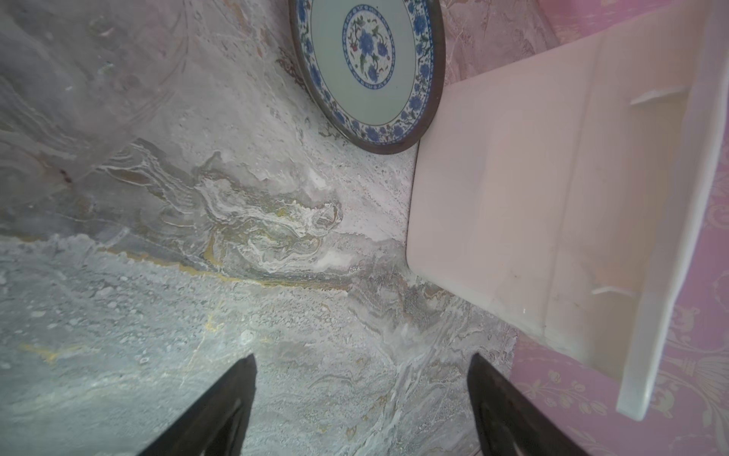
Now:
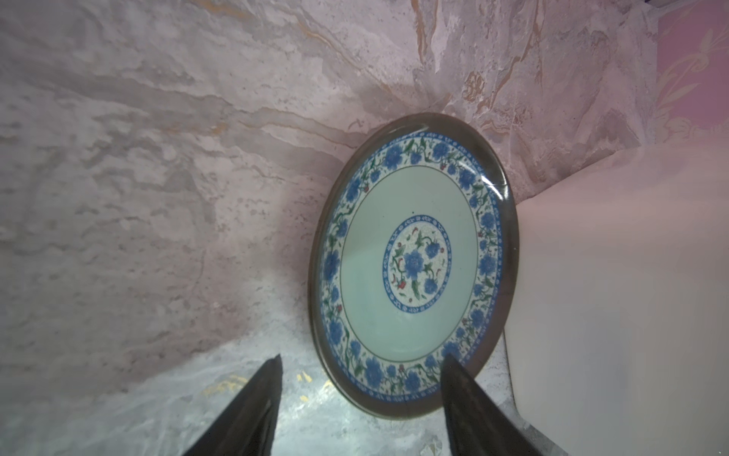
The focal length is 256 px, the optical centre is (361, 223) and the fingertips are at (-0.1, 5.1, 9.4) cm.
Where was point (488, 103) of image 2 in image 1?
[446, 2]
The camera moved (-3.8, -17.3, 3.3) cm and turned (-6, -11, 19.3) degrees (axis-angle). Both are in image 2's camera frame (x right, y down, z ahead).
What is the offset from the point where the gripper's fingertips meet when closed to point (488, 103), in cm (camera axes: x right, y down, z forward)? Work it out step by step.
Same point in image 1: (446, 2)
Lens distortion: small
Without the rotation = (446, 2) rotated by (6, 11, -19.3) degrees = (417, -94)
Parallax in y = -94 − 103 = -197 px
Pixels from centre = -94 − 223 = -317 px
Depth = (focal length × move down − pixels from centre × move ahead) ÷ parallax = (256 × (-17.3) − (-317) × 3.3) ÷ (-197) = (-4428.8 − (-1046.1)) ÷ (-197) = -3382.7 ÷ (-197) = 17.2 cm
Right of the camera ≈ 8.5 cm
Down from the camera ≈ -7.6 cm
From the fingertips = (right, down, depth) − fingertips = (8.5, -7.6, 17.2) − (-0.1, 5.1, 9.4) = (8.6, -12.7, 7.8) cm
Between the fingers? no
